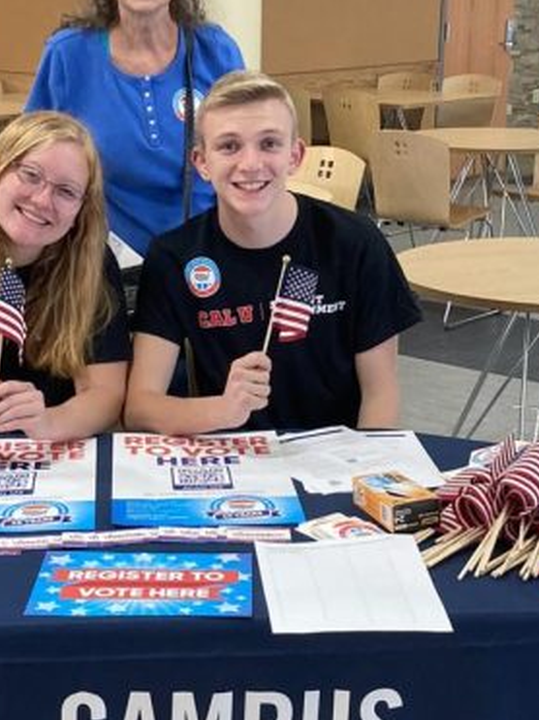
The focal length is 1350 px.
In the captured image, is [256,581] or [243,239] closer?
[256,581]

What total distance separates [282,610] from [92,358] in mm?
785

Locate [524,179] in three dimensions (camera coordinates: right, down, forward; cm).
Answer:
(185, -130, 1006)

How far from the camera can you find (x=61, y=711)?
1.41 meters

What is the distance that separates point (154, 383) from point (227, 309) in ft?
0.54

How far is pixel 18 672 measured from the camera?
4.55ft

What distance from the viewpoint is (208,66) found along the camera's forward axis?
8.42ft

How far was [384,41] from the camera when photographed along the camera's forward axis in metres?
9.21

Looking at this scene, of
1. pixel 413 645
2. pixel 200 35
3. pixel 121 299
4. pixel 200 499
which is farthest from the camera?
pixel 200 35

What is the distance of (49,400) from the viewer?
2.12 metres

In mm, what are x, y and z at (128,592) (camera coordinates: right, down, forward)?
(-151, 251, 1438)

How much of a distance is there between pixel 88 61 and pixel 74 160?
0.61m

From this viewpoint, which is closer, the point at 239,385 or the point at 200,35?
the point at 239,385

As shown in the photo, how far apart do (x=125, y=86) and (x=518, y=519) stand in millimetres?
1294

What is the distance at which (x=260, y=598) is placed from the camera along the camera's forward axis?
1442mm

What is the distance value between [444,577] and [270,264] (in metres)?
0.78

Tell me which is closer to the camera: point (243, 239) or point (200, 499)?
point (200, 499)

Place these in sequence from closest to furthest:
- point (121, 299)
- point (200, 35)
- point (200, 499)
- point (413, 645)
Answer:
point (413, 645)
point (200, 499)
point (121, 299)
point (200, 35)

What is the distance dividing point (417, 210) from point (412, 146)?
259 mm

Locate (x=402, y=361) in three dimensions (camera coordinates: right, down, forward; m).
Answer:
(0.49, 0.01, 5.10)

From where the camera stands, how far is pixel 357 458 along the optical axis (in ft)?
6.17

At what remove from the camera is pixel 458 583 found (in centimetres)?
150

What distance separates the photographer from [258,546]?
1569mm
